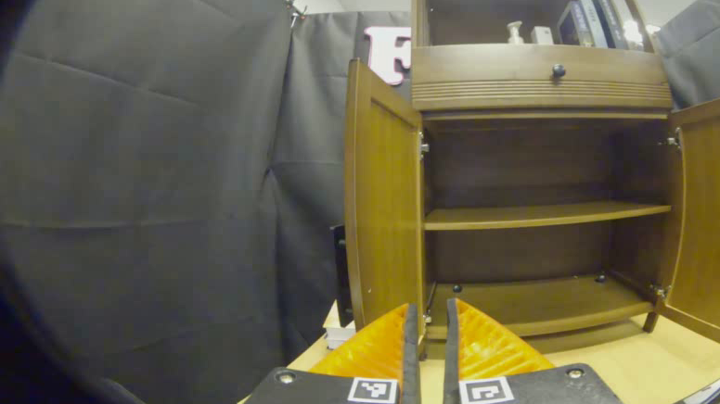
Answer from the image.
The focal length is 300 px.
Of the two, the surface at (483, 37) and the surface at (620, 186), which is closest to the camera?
I'd say the surface at (620, 186).

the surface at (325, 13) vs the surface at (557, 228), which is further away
It would be the surface at (325, 13).

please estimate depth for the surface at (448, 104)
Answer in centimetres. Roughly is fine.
Roughly 51 centimetres.

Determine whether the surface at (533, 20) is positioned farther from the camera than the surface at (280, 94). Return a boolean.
False

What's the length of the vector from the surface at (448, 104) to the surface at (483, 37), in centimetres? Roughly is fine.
Straight line: 63 centimetres.

